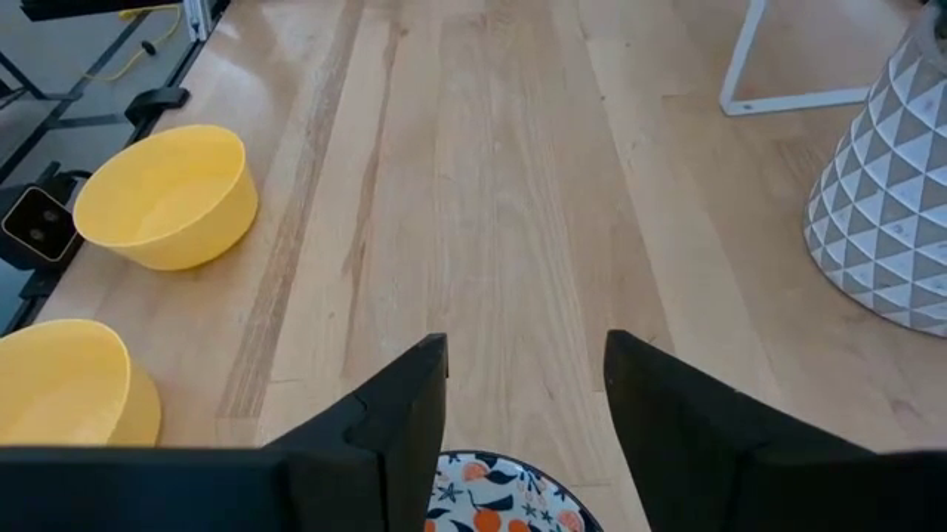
You're trying to reach the green plant located at [888, 222]. Move left or right?
Answer: Going by the photo, right.
Looking down the gripper's axis, how far ahead of the tips is the green plant located at [888, 222]?
Answer: 0.126 meters more.
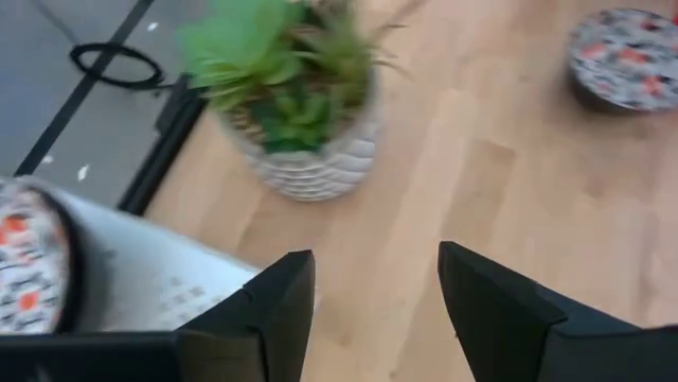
You're trying to reach the plant pot located at [307, 159]. Move left or right?
Answer: Going by the photo, left.
Looking down the gripper's axis, how far ahead of the tips is the plant pot located at [307, 159]?
Answer: 0.142 meters more.
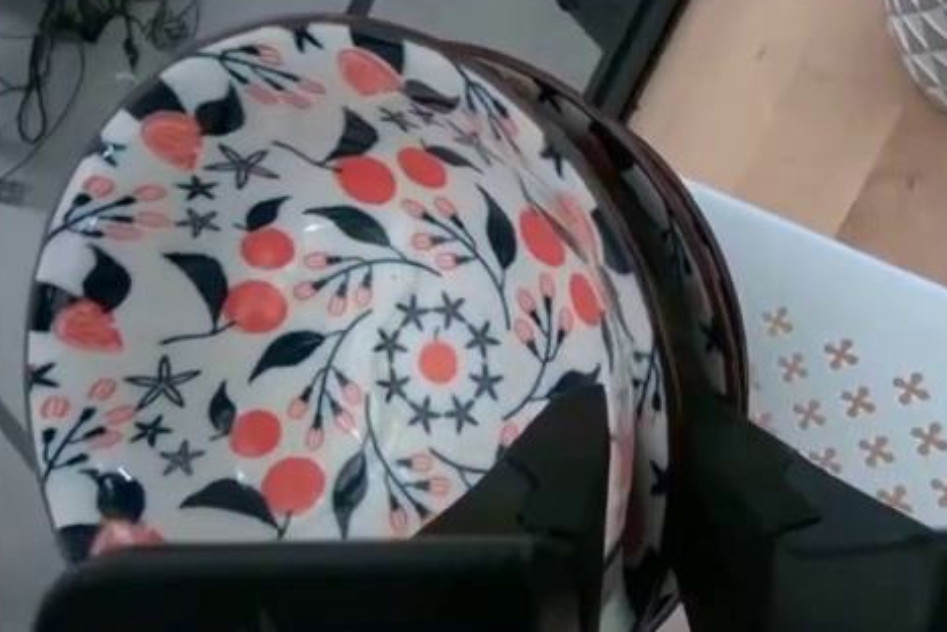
You're trying to reach the white floral mini bowl located at [328, 294]. Move left or right?
Answer: Going by the photo, left.
Looking down the gripper's axis, how far ahead of the tips is the white floral mini bowl located at [328, 294]?
Answer: 0.045 meters more.
